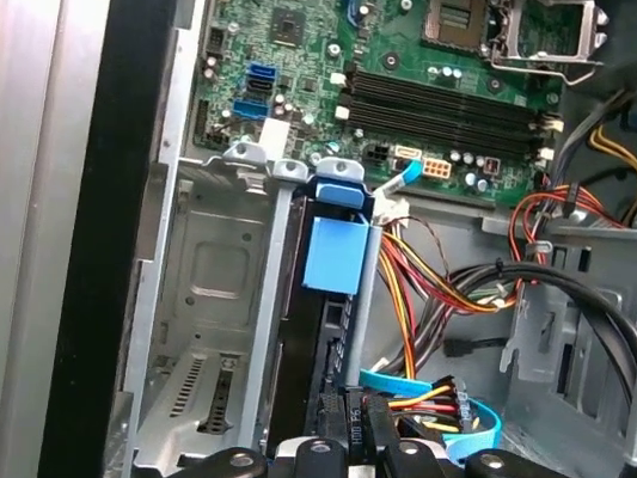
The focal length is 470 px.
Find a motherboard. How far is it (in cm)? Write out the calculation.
Position in the image: (350, 47)
Opposite edges: (211, 19), (564, 78)
Apparent size = sqrt((564 - 211)**2 + (78 - 19)**2) = 358 px
Physical size ~ 24.2 cm
Depth = focal length * physical size / apparent size = 470 * 24.2 / 358 = 31.8 cm
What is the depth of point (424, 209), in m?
0.332
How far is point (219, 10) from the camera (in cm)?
29.8
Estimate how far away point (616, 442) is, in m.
0.233
